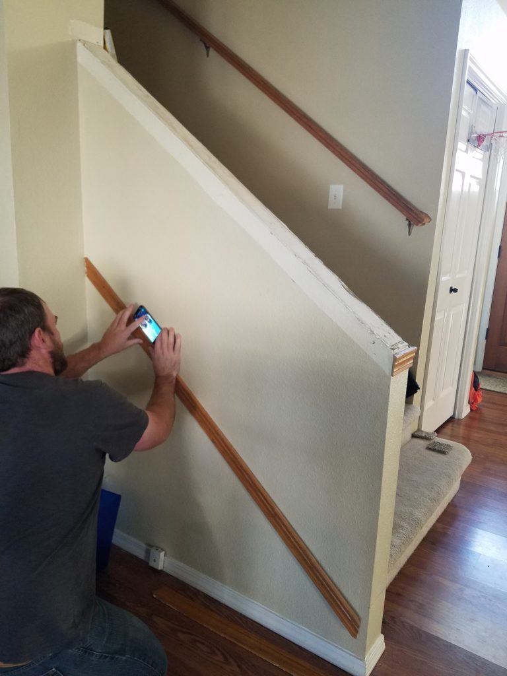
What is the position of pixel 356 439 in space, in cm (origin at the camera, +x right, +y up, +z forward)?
(27, -27, 140)

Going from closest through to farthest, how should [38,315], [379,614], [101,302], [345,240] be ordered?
[38,315] → [379,614] → [101,302] → [345,240]

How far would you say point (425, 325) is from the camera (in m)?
2.63

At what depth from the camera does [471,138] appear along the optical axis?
2.83 metres

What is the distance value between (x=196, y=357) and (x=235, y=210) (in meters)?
0.48

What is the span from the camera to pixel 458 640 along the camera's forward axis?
66.1 inches

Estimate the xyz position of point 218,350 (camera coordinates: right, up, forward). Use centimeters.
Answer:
(-11, -4, 162)

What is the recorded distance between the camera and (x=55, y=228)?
5.75ft

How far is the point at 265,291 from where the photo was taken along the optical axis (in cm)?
148

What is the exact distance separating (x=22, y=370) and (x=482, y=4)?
2.67 m

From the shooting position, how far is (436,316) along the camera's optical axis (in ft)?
8.95

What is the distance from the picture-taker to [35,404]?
1077 mm

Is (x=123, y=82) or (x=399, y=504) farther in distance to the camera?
(x=399, y=504)

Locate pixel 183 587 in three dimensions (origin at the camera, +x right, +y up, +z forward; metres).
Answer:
(-0.25, -0.87, 1.83)

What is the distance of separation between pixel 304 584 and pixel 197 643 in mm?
385

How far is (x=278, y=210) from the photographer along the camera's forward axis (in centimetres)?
285

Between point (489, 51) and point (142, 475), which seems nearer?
point (142, 475)

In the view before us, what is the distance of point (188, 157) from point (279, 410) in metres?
0.79

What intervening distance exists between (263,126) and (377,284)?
105 centimetres

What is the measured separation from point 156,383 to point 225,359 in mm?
221

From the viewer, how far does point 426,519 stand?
2.09 meters

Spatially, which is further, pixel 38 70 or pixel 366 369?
pixel 38 70

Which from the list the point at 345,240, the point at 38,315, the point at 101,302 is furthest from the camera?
the point at 345,240
